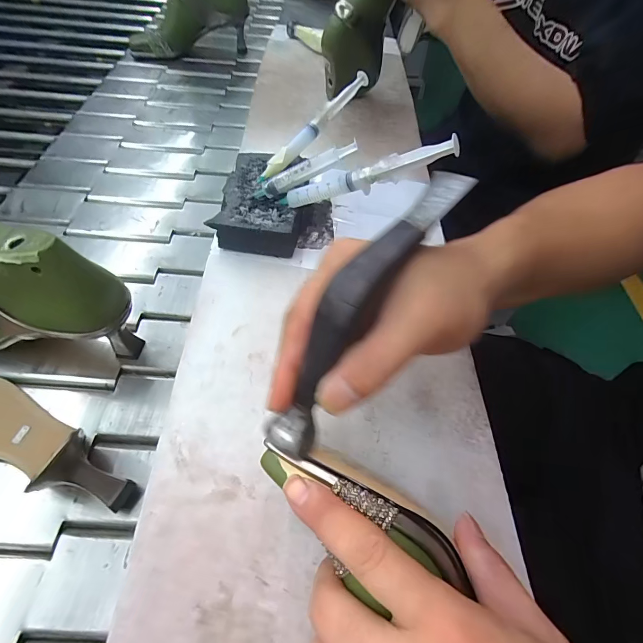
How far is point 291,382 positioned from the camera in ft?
0.59

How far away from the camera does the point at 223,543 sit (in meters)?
0.23

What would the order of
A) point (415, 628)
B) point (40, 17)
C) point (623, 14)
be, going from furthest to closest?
1. point (40, 17)
2. point (623, 14)
3. point (415, 628)

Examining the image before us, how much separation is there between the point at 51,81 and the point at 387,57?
633 mm

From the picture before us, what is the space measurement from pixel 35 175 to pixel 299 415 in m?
0.54

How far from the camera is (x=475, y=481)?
0.839ft

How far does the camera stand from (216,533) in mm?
227

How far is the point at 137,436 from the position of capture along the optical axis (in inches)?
12.02

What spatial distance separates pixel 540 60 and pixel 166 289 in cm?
51.7

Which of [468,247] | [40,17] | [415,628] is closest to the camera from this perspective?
[415,628]

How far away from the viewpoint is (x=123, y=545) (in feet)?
0.85

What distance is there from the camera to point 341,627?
0.499ft

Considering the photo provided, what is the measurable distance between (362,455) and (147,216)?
39.4 centimetres

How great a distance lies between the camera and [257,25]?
2.888 feet

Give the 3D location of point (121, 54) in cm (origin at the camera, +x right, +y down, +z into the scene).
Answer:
(-40.2, -53.7, 71.1)

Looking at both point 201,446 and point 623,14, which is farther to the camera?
point 623,14

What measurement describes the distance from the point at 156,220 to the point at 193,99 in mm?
328

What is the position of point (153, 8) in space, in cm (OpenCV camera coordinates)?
(-40.0, -74.7, 84.4)

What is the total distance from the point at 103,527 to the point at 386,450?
0.22 m

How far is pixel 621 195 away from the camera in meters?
0.26

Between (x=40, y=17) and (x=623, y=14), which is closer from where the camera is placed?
(x=623, y=14)

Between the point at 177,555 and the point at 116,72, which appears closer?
the point at 177,555

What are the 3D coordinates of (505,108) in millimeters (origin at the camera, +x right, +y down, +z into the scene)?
(244, -283, 468)
